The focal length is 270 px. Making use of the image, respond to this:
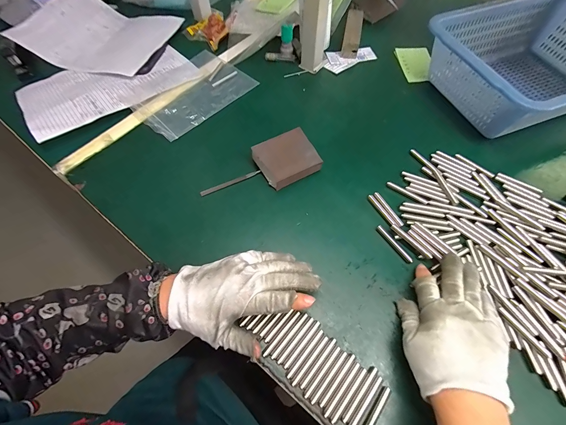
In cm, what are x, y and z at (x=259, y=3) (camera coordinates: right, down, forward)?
(-5.5, -48.8, 64.3)

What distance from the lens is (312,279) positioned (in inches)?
11.45

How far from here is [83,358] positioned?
28.2 cm

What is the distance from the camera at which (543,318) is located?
304mm

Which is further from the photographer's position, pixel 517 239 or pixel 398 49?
pixel 398 49

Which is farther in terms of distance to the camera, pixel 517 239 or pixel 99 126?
pixel 99 126

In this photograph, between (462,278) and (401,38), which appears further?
(401,38)

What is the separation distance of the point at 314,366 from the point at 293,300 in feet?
0.248

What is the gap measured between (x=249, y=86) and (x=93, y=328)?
0.442 metres

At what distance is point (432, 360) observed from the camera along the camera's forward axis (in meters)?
0.243

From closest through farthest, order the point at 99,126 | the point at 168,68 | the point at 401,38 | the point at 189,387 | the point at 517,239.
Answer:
1. the point at 517,239
2. the point at 189,387
3. the point at 99,126
4. the point at 168,68
5. the point at 401,38

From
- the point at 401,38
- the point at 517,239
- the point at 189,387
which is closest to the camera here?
the point at 517,239

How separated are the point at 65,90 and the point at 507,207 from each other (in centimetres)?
74.7

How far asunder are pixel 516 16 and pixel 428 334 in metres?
0.583

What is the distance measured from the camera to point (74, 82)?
0.524 metres

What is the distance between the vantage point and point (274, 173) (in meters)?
0.384

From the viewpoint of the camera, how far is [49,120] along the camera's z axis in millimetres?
442

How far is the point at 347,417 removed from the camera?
0.261 m

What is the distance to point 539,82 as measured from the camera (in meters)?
0.531

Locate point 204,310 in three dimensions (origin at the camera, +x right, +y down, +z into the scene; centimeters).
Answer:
(-7.8, 9.7, 27.0)

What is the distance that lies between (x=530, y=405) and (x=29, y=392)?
0.484 meters

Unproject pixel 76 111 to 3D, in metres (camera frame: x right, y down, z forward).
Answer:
(-0.343, -0.168, 0.450)

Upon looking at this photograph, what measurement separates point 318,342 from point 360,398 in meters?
0.062
